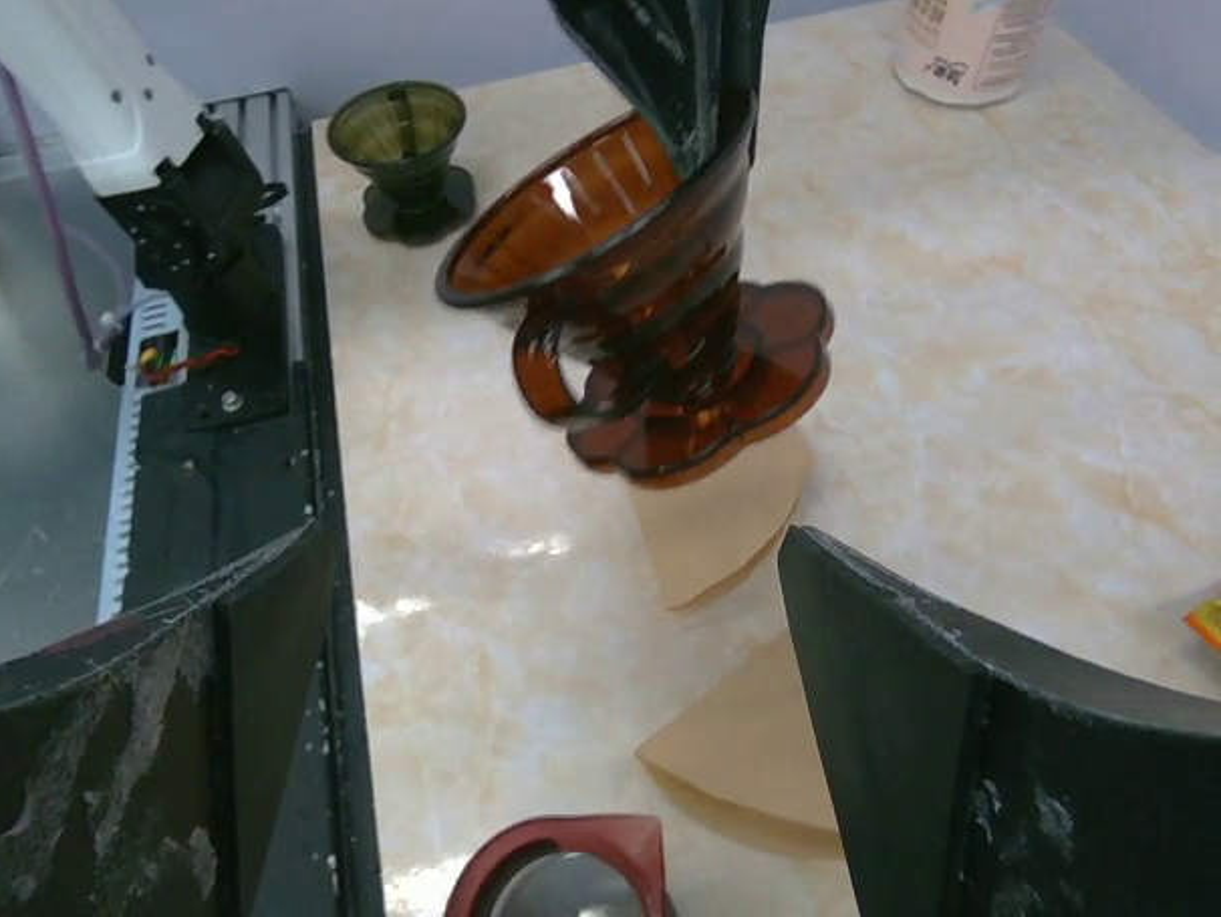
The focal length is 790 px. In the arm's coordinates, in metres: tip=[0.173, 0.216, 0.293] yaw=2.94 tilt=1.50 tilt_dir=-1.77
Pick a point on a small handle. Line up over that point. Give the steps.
Small handle: pixel (538, 371)
Where the gripper would land: (593, 826)
Offset right in the picture ≈ -0.007 m
Offset up in the picture ≈ 0.061 m
Picture right, in the arm's axes = (cos(yaw), sin(yaw)) = (cos(2.94), sin(2.94)) = (-0.980, 0.200)
Picture up, in the arm's axes = (-sin(yaw), cos(yaw)) = (-0.200, -0.980)
Move = offset right × picture right + offset up × picture up = -0.007 × (-0.980, 0.200) + 0.061 × (-0.200, -0.980) = (-0.005, -0.061) m
Target = tip + move = (0.173, 0.216) + (-0.005, -0.061) = (0.168, 0.155) m
Distance to move = √((-0.005)² + (-0.061)²) = 0.061 m
Lined up already (within 0.02 m)? 0.061 ≥ 0.02, so no
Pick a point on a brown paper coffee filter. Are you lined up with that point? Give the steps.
Brown paper coffee filter: pixel (708, 529)
Where the gripper would land: (593, 826)
Offset right in the picture ≈ 0.067 m
Offset up in the picture ≈ 0.148 m
Picture right, in the arm's axes = (cos(yaw), sin(yaw)) = (cos(2.94), sin(2.94)) = (-0.980, 0.200)
Picture up, in the arm's axes = (-sin(yaw), cos(yaw)) = (-0.200, -0.980)
Move = offset right × picture right + offset up × picture up = 0.067 × (-0.980, 0.200) + 0.148 × (-0.200, -0.980) = (-0.095, -0.132) m
Target = tip + move = (0.173, 0.216) + (-0.095, -0.132) = (0.078, 0.084) m
Distance to move = √((-0.095)² + (-0.132)²) = 0.163 m
Lined up (within 0.02 m)? 0.163 ≥ 0.02, so no
